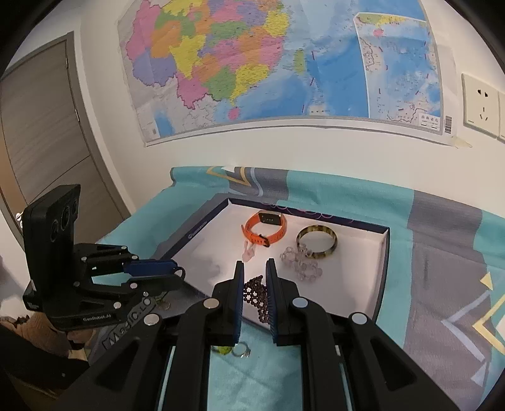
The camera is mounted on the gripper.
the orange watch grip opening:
0.068 m.
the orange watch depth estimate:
0.314 m.
